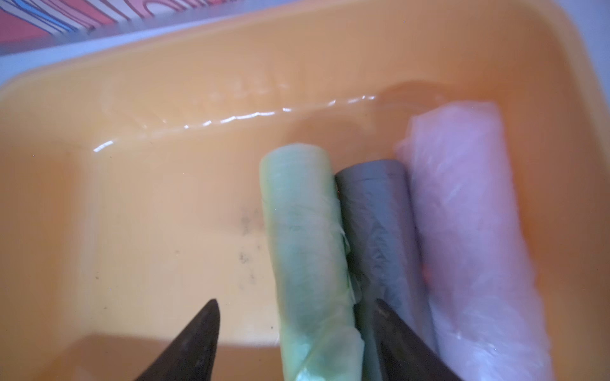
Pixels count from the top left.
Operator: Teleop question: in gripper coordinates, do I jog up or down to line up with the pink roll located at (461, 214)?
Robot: up
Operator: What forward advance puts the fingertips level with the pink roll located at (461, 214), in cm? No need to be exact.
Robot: 3 cm
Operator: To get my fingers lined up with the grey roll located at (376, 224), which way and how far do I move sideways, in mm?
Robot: 44 mm right
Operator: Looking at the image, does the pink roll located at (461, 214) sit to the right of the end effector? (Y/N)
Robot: Y
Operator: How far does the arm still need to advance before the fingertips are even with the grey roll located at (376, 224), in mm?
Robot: 35 mm
